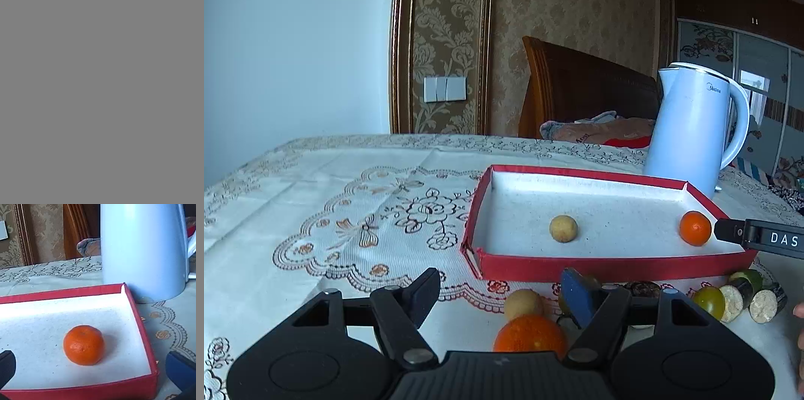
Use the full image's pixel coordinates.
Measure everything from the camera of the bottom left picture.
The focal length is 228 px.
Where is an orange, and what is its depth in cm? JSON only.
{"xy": [84, 344], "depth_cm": 21.4}
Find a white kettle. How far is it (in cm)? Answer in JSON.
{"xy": [143, 226], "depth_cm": 31.8}
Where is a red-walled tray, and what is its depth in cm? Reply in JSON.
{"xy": [79, 396], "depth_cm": 16.7}
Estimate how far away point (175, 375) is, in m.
0.112
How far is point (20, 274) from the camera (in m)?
0.571
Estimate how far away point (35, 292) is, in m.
0.440
